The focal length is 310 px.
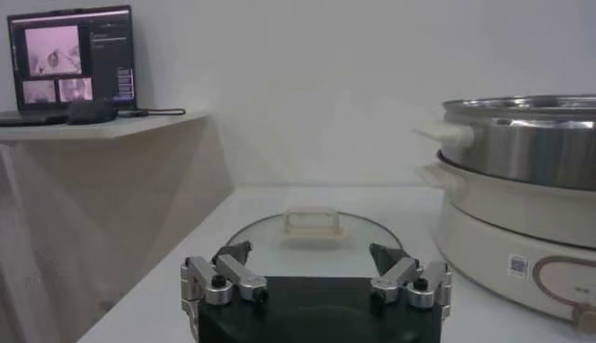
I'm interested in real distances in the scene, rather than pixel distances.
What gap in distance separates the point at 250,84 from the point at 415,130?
494mm

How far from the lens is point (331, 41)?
718 mm

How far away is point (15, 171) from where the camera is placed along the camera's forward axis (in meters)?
0.952

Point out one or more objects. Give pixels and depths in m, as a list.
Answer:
- cover (310,230): 0.502 m

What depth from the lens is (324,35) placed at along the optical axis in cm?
71.8

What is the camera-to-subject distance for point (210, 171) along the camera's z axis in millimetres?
845

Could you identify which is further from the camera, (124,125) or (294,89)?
(294,89)

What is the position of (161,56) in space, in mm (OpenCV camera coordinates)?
(-360, -316, 805)

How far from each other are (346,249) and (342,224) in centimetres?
9.0

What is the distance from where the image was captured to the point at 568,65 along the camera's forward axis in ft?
2.082

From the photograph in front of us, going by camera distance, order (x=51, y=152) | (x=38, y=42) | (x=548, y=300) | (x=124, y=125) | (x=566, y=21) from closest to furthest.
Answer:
(x=548, y=300) → (x=124, y=125) → (x=566, y=21) → (x=38, y=42) → (x=51, y=152)

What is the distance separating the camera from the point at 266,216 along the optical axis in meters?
0.626

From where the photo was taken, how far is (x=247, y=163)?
82.1cm

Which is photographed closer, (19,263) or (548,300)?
(548,300)

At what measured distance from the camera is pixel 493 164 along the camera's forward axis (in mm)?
318

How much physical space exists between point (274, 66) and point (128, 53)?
0.384m

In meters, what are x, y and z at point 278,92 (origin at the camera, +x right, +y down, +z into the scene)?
(-0.048, -0.209, 0.767)

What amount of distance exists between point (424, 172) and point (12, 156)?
1179 mm
